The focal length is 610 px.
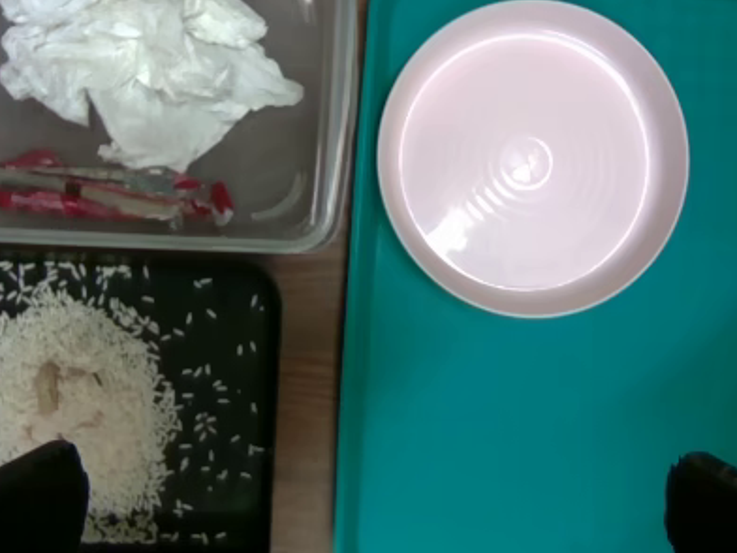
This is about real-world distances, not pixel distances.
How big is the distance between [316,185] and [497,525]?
239mm

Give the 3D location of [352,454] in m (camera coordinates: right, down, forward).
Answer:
(-0.009, 0.107, 0.373)

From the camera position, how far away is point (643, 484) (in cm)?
38.9

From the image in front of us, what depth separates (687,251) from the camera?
0.385 meters

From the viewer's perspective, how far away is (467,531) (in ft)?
1.258

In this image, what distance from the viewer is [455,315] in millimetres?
377

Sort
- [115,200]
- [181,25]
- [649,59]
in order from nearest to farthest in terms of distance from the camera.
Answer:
[115,200] → [181,25] → [649,59]

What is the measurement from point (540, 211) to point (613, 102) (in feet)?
0.268

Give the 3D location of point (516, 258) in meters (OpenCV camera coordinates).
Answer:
(0.091, -0.011, 0.376)

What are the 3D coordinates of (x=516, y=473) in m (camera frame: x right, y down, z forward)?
(0.093, 0.123, 0.384)

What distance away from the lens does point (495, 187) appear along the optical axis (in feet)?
1.224

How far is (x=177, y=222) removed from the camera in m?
0.304

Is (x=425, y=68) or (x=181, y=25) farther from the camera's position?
(x=425, y=68)

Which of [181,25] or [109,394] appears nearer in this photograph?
[181,25]

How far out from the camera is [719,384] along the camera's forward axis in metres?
0.389

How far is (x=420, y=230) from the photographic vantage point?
1.210ft

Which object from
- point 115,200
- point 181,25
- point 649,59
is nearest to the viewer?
point 115,200

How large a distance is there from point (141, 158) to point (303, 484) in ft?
0.696

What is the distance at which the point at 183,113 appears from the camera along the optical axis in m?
0.342

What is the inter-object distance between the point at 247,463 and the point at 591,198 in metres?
0.267

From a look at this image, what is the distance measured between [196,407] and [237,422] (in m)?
0.026

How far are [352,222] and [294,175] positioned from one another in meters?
0.045

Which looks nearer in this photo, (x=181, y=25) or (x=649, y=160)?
(x=181, y=25)
